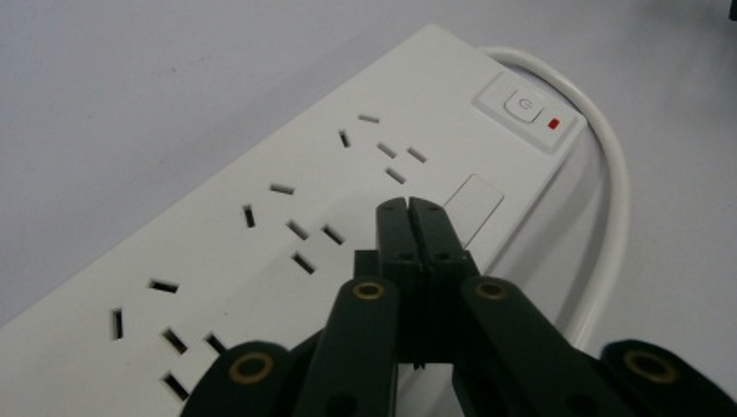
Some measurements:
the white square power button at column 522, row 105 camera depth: 15.3cm.
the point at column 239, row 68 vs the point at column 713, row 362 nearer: The point at column 713, row 362.
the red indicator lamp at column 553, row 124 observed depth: 15.1cm.
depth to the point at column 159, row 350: 9.5cm.
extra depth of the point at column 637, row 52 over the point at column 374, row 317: 16.3cm.
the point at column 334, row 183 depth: 12.6cm.
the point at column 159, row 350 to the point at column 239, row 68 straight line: 13.4cm.
